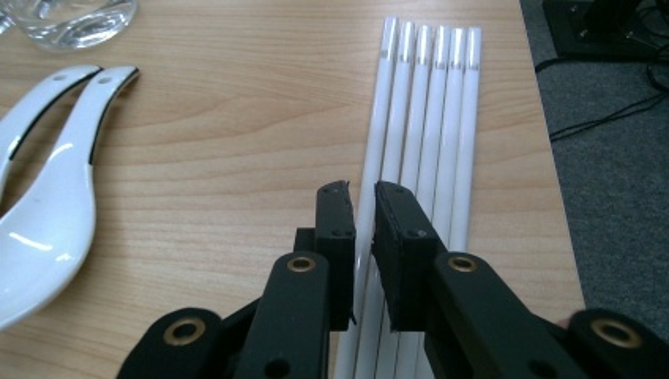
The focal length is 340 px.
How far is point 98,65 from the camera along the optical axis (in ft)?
0.60

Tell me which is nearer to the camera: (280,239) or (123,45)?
(280,239)

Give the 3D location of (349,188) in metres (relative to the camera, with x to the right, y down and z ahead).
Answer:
(0.007, -0.001, 0.139)

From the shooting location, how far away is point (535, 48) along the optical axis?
1.15m

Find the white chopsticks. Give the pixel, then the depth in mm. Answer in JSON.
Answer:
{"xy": [429, 119], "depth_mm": 148}

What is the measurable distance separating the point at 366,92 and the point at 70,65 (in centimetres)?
16.2

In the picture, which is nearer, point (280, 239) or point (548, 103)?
point (280, 239)

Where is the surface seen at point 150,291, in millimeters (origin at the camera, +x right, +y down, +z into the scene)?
(-64, 36, 121)

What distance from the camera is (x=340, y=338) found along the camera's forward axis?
0.11 meters

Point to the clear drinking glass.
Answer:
(74, 19)

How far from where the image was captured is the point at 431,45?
0.17 meters

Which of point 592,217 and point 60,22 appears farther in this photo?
point 592,217

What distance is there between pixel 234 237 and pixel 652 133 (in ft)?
4.12

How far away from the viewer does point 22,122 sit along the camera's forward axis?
14.5 centimetres

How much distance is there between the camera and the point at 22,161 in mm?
152

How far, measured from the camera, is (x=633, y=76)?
1.06 m

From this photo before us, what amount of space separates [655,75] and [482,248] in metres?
1.38

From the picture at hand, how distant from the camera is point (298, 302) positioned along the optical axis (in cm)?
6.0

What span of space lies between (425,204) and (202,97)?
0.387 ft
